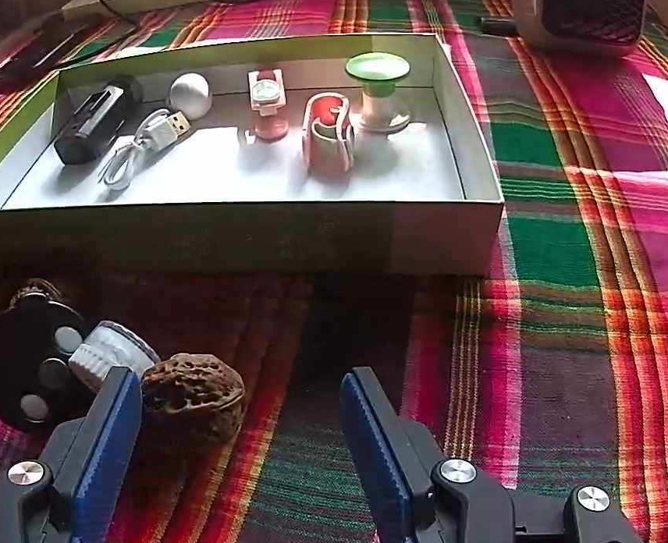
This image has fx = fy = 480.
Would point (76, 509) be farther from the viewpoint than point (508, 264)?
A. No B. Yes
A.

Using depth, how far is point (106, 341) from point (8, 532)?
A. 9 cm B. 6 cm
A.

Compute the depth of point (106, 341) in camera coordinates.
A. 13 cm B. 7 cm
A.

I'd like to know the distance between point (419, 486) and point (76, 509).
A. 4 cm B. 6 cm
B.

